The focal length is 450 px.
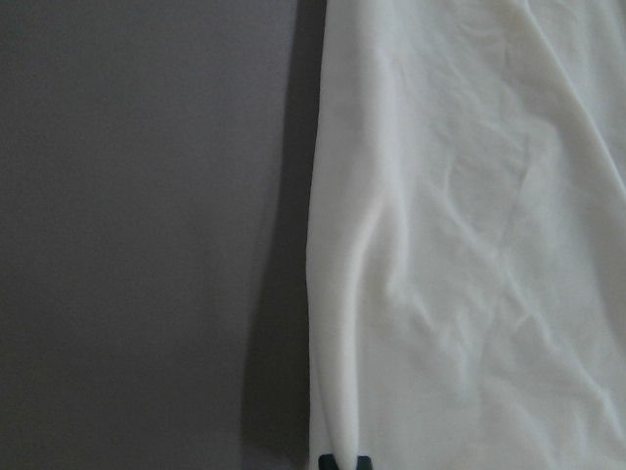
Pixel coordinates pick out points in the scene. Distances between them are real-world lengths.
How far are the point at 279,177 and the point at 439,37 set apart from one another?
98 mm

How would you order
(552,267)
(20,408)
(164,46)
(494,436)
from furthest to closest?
(552,267) → (494,436) → (164,46) → (20,408)

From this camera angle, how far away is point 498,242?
7.78 inches

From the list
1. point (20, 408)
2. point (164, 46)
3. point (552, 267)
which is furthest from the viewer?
point (552, 267)

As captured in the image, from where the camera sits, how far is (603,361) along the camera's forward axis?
20.9 cm

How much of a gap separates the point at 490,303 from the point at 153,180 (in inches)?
5.64

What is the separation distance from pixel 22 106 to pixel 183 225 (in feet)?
0.206

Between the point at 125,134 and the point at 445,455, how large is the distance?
0.557 feet

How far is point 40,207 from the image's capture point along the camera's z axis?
5.71 inches

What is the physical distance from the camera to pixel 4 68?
0.475 feet

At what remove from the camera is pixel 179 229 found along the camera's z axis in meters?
0.159

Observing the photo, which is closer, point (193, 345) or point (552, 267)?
point (193, 345)

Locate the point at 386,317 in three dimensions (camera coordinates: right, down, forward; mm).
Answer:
(28, 30, 173)

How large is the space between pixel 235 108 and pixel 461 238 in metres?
0.106

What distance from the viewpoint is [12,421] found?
0.137m

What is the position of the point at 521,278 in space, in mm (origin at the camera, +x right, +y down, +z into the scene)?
(92, 18, 200)

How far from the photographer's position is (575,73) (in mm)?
223

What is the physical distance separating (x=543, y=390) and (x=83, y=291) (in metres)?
0.187

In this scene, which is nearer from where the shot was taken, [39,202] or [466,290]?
[39,202]

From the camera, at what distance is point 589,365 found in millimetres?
206

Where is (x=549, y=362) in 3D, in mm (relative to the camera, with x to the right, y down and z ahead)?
(103, 55, 199)

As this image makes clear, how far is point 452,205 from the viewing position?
192mm

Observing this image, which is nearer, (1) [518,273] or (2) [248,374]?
(2) [248,374]
